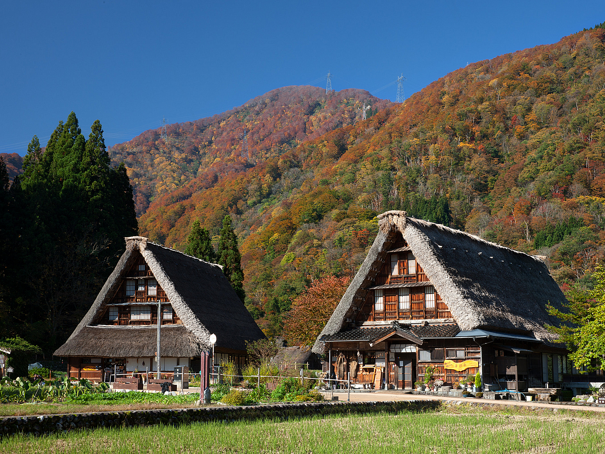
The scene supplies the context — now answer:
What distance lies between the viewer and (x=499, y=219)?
69.1 meters

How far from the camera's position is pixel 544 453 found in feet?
37.0

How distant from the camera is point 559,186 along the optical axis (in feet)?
225

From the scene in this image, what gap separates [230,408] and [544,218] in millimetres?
57667

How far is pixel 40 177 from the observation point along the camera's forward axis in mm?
44953

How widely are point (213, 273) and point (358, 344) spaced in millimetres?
13549

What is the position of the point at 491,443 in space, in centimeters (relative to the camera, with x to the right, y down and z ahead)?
(383, 440, 1213)

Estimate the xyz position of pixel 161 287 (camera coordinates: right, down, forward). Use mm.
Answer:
(-7448, 3202, 31937)

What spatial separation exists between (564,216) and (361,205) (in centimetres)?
2548

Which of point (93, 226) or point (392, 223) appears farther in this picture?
point (93, 226)

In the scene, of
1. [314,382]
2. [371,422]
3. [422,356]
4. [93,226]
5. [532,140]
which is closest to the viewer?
[371,422]

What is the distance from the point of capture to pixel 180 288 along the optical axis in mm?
31527

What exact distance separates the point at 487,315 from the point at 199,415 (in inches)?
602

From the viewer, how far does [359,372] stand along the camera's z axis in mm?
28283

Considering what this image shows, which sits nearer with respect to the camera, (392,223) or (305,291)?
(392,223)

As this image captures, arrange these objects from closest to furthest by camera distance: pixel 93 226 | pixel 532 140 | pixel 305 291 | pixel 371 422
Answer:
pixel 371 422
pixel 93 226
pixel 305 291
pixel 532 140

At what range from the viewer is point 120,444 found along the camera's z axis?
1072 cm

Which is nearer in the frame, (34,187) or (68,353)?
(68,353)

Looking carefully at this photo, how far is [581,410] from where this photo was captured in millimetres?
18177

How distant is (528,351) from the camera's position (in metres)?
25.5

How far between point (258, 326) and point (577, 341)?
20266 millimetres

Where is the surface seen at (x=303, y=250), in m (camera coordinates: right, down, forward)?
(0.09, 2.71, 69.01)

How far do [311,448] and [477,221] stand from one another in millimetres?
62040
